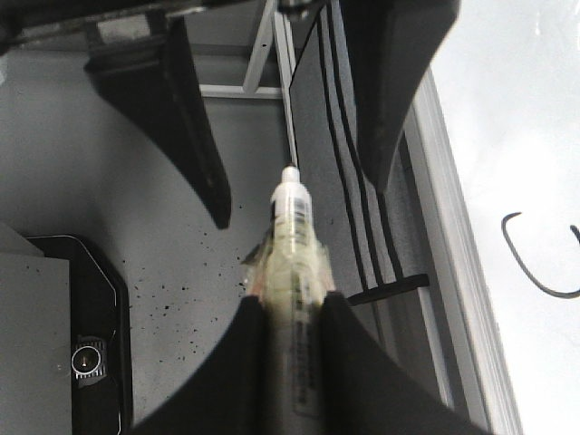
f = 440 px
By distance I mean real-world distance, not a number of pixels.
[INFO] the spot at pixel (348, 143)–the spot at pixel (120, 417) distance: 27 inches
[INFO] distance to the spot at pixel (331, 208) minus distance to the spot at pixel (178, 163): 19 inches
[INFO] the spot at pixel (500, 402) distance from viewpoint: 11 inches
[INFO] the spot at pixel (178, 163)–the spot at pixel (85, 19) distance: 2 inches
